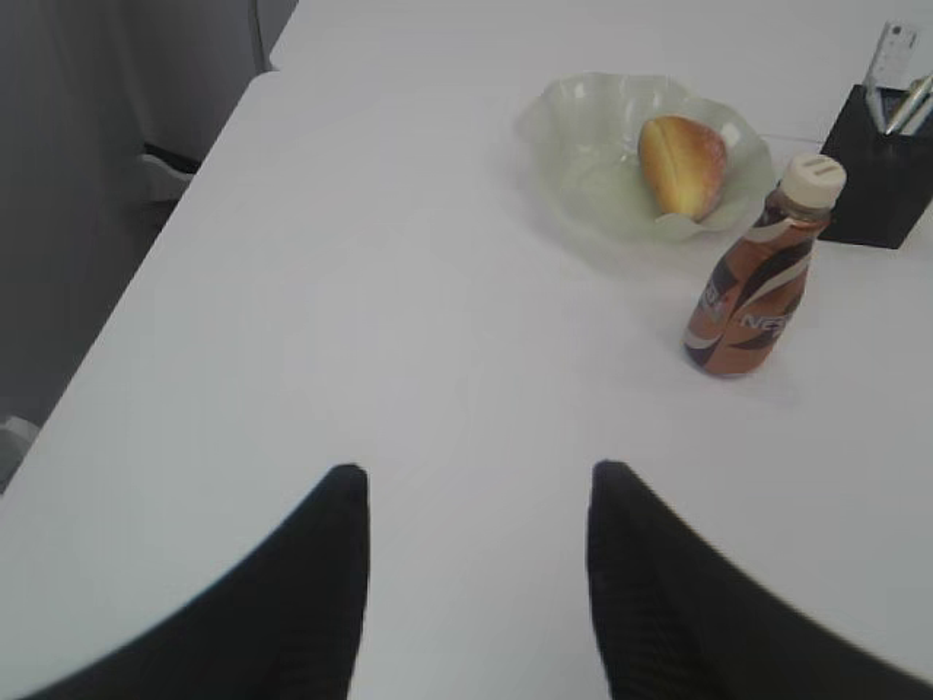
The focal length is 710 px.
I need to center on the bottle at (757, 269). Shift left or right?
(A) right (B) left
A
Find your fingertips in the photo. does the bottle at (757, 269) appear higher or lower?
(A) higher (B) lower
A
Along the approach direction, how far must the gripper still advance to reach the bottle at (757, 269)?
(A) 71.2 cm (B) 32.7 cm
B
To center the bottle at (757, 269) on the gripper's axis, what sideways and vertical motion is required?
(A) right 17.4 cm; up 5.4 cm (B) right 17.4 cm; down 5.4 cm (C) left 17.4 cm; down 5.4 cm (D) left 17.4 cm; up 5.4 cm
B
